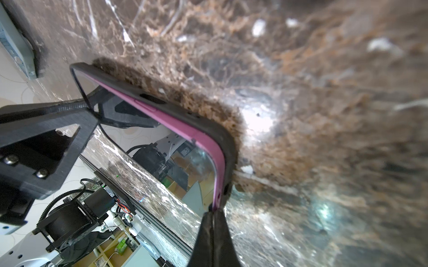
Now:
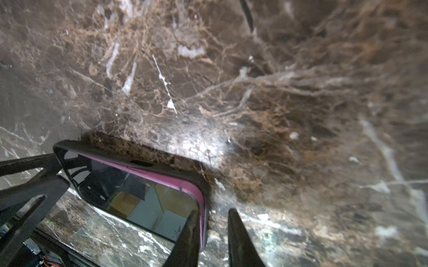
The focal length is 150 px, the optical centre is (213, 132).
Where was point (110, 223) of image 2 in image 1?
[139, 175]
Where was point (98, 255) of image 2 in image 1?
[144, 202]
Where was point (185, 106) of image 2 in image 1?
[136, 32]
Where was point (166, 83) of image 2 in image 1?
[114, 8]
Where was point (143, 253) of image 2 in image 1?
[166, 203]
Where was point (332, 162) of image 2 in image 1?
[331, 64]
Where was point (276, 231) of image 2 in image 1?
[266, 188]
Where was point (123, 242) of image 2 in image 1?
[151, 192]
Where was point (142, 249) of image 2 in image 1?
[164, 200]
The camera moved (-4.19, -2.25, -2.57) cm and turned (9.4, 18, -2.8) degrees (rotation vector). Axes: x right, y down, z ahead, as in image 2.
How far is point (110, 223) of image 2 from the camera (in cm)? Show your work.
Match in image 1: (139, 175)
Lens distortion: small, but non-square pixels can throw off triangulation
Depth by eye ≈ 18.3 cm
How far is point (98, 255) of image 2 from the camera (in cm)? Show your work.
Match in image 1: (144, 202)
Lens distortion: small, but non-square pixels can throw off triangulation
Depth by eye ≈ 24.0 cm
